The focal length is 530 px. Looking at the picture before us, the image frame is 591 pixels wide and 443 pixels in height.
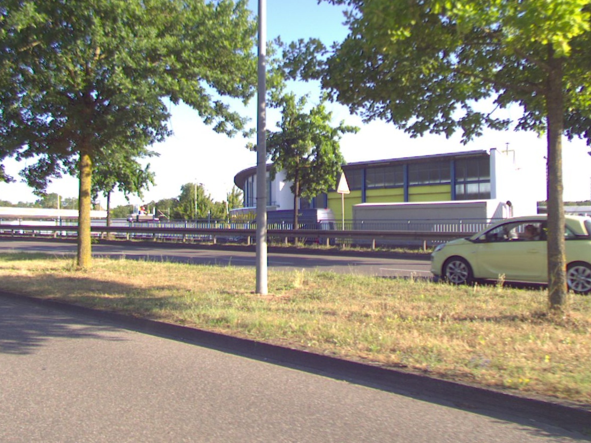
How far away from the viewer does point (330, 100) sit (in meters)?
7.03

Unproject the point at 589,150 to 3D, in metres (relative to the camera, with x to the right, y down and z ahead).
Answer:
(8.88, -2.08, 16.18)

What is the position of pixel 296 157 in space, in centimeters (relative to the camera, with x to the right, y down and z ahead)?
(2, -240, 2065)

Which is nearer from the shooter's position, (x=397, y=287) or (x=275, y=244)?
(x=397, y=287)

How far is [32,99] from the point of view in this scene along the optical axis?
1359 centimetres

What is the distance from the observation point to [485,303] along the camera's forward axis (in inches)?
315

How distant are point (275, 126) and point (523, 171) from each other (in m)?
22.6

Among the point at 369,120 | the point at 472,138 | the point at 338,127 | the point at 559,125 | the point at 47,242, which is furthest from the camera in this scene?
the point at 47,242

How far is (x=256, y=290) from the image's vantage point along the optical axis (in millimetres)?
9934

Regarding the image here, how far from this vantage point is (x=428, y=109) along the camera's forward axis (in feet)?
21.7

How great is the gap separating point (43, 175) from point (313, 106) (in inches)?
422

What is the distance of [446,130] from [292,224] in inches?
598

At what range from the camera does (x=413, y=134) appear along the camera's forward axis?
7.16 metres

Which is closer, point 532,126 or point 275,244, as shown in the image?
point 532,126

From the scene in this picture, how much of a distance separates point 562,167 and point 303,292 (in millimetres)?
4751

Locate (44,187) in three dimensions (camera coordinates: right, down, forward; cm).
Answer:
(-712, -93, 1507)

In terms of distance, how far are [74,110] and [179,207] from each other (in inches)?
1675

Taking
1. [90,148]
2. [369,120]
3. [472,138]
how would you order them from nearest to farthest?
[472,138] < [369,120] < [90,148]

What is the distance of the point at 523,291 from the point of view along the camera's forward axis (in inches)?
351

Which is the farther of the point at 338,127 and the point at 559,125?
the point at 338,127

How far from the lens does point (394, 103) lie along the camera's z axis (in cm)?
765

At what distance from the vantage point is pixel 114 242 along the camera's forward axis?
89.5 feet

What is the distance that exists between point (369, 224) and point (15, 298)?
54.9 ft
